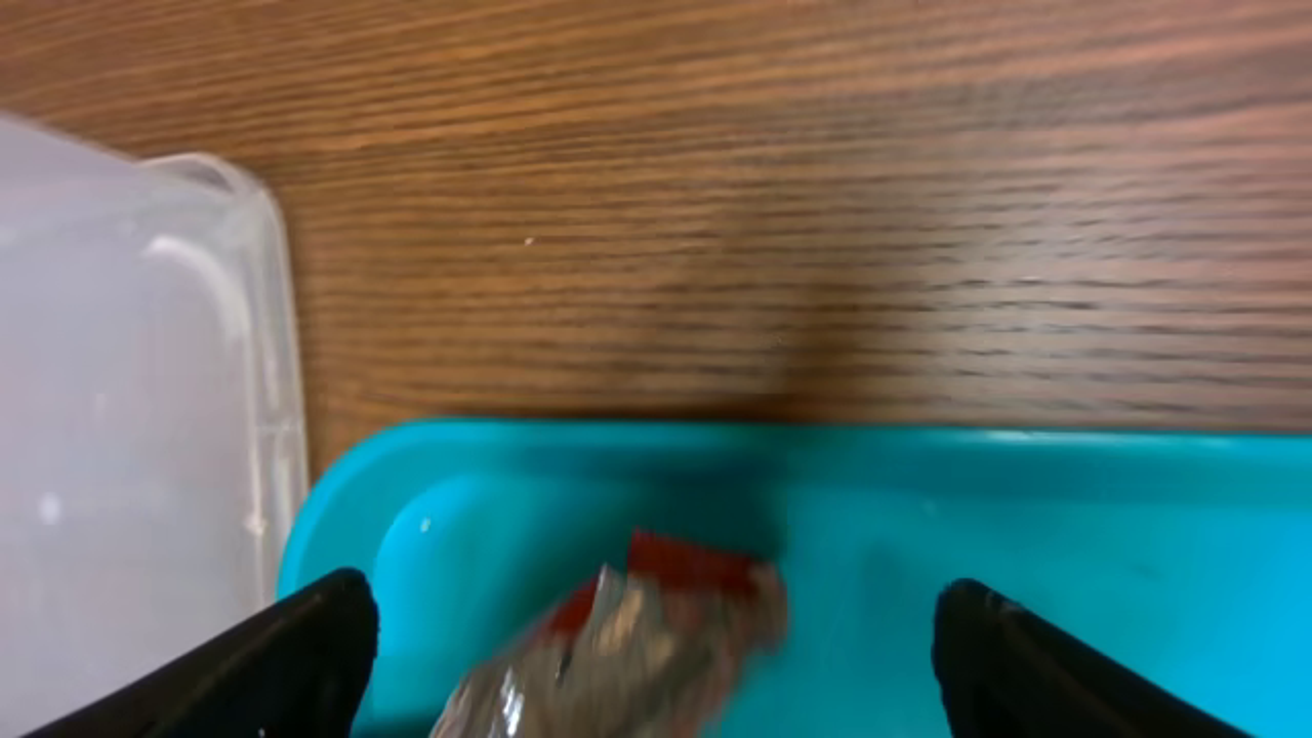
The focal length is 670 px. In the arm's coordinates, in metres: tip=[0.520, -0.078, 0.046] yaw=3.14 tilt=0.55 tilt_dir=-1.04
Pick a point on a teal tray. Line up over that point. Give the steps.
Teal tray: at (1136, 531)
Spot straight below the gripper: (692, 562)
Offset right in the image: about 0.075 m
Offset up in the image: about 0.006 m
Image right, in the arm's axes = (cos(yaw), sin(yaw)) = (cos(3.14), sin(3.14)) = (-1.000, 0.002)
Image up, in the arm's axes = (-sin(yaw), cos(yaw)) = (-0.002, -1.000)
Move = offset right * image right + offset up * image up = 0.075 * (-1.000, 0.002) + 0.006 * (-0.002, -1.000) = (-0.075, -0.006) m
Target = tip + move = (0.520, -0.078) + (-0.075, -0.006) = (0.445, -0.084) m
Length of the move = sqrt((-0.075)^2 + (-0.006)^2) = 0.075 m
Lined up before moving (within 0.02 m)? 0.075 >= 0.02, so no
